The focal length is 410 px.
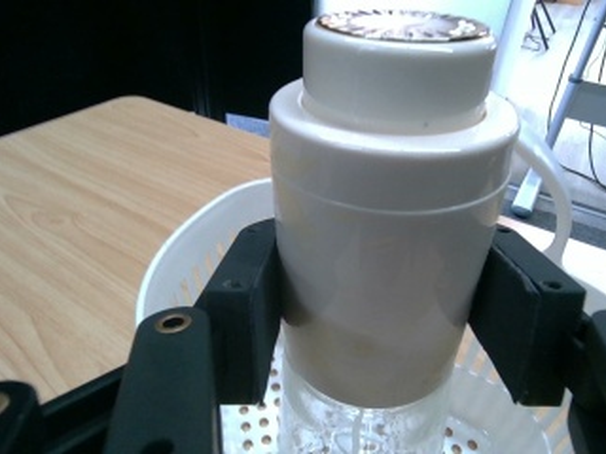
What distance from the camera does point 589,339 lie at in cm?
6.3

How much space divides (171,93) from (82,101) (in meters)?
0.304

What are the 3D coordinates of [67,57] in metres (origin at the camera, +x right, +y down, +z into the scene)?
(-0.630, -0.456, 1.157)

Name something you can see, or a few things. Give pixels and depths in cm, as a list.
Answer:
- cream-capped bottle (391, 199): 6.2 cm
- white perforated basket (186, 248): 15.9 cm

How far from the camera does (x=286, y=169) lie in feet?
0.230

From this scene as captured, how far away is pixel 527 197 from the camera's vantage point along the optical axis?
1.503m

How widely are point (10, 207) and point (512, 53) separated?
198.6 centimetres

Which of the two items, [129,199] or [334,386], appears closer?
[334,386]

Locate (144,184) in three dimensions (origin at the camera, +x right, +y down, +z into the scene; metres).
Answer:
(-0.135, -0.037, 0.367)

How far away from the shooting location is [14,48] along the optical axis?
3.441 ft

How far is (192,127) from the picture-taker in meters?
0.459

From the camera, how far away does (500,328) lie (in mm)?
78

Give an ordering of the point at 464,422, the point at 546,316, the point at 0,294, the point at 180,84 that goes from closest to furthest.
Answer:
1. the point at 546,316
2. the point at 464,422
3. the point at 0,294
4. the point at 180,84

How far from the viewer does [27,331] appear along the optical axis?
0.803ft

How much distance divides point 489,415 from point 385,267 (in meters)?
0.161

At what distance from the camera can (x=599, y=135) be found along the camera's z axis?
1.976 metres

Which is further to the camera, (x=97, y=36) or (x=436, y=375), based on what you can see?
(x=97, y=36)

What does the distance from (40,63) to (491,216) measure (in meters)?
1.320
